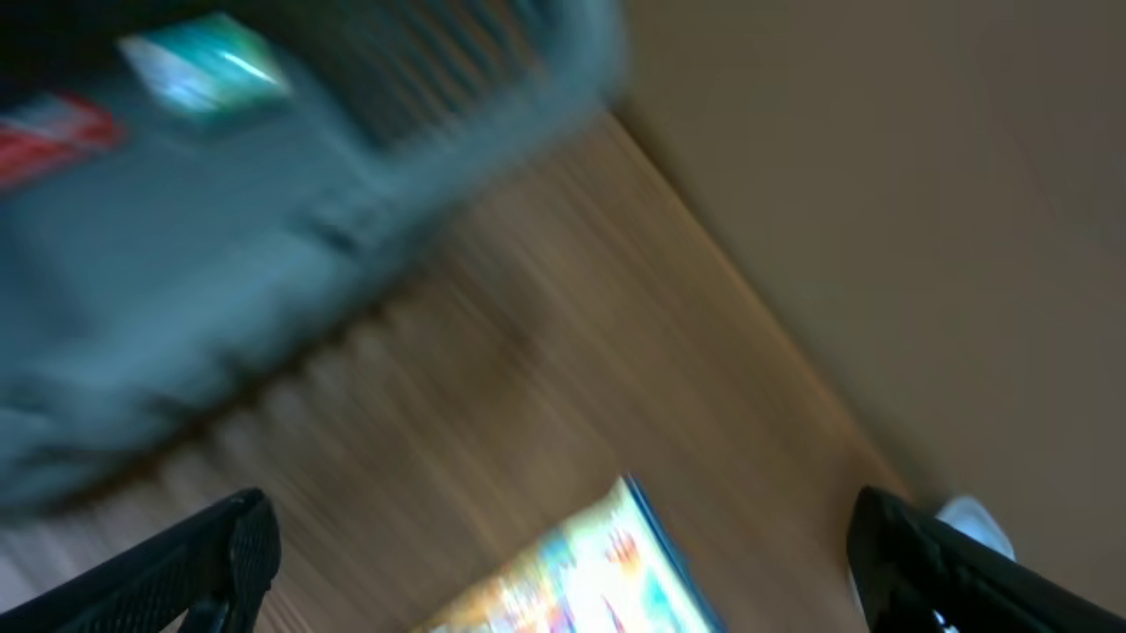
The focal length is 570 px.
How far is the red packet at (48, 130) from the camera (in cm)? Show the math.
Physical size ≈ 4.3 cm
Endpoints: (36, 100), (61, 163)
Size in pixels = √((61 - 36)² + (163 - 100)²) = 68 px
Distance from the camera = focal length × physical size / size in pixels = 570 × 4.3 / 68 = 36.0 cm
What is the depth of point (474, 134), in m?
0.213
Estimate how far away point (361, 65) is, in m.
0.404
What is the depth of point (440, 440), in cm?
45.0
